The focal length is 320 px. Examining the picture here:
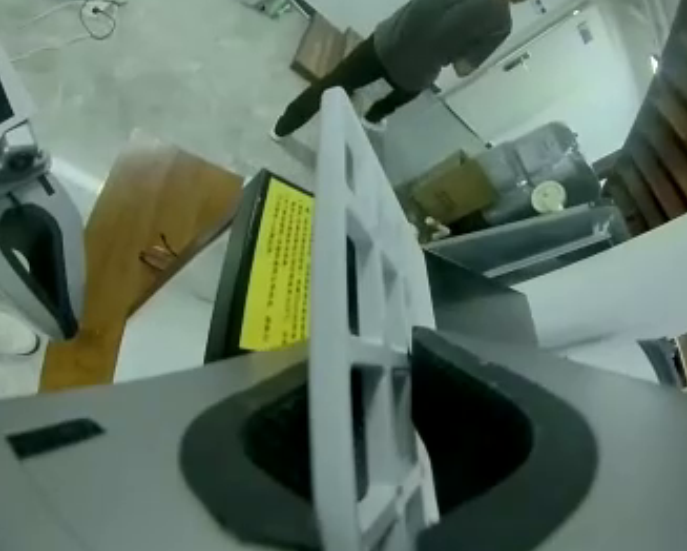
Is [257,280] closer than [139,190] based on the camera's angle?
Yes

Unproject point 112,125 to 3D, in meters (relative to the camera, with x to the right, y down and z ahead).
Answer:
(-1.185, -0.657, 1.318)

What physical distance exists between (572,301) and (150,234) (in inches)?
49.34

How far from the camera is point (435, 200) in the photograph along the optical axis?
2.07 m

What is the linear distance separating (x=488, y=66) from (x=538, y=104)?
90.0cm

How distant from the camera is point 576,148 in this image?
1.63 m

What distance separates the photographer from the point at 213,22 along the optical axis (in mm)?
1757

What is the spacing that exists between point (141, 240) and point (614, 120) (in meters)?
5.04

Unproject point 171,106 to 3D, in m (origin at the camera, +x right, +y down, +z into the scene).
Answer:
(-0.998, -0.871, 1.522)

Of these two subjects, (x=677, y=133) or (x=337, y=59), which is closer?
(x=677, y=133)

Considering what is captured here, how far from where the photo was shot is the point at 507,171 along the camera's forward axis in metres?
1.99

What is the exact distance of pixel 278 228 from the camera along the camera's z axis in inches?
5.87

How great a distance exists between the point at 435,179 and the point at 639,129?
1842 millimetres

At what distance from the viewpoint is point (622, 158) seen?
6.660 feet

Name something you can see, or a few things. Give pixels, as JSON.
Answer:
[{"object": "shelf", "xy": [354, 339]}]

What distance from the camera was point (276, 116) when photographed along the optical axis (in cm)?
194.5

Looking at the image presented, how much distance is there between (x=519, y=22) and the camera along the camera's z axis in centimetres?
217.8

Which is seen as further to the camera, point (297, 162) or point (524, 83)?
point (524, 83)
